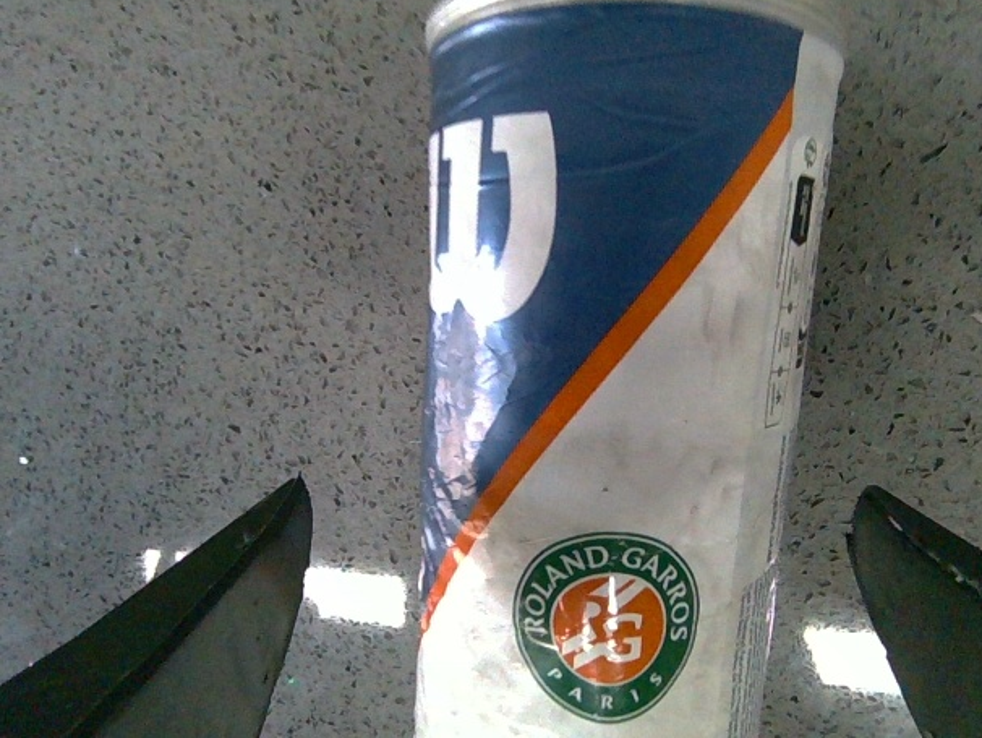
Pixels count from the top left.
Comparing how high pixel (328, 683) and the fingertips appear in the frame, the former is lower.
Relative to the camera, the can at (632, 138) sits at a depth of 3.3 inches.
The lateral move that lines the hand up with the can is 0.3 inches right.
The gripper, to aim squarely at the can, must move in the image up.
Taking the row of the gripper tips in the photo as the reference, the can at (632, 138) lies above it.
